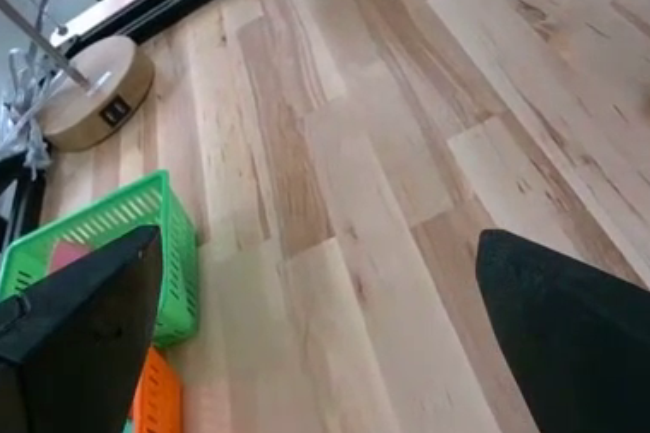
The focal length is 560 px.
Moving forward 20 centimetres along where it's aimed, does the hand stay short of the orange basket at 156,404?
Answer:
No
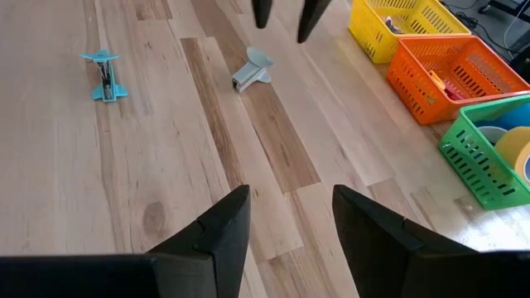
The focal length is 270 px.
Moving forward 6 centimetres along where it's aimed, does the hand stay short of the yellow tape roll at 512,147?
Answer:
Yes
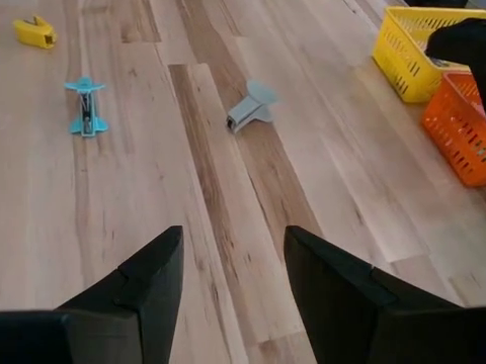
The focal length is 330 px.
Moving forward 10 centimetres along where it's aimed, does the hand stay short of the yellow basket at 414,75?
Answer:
Yes
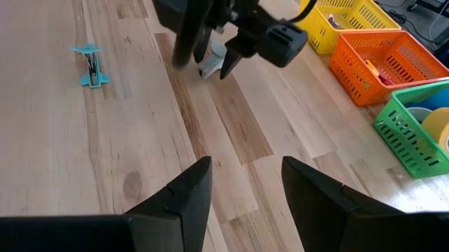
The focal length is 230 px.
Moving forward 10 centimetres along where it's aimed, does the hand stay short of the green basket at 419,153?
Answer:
Yes
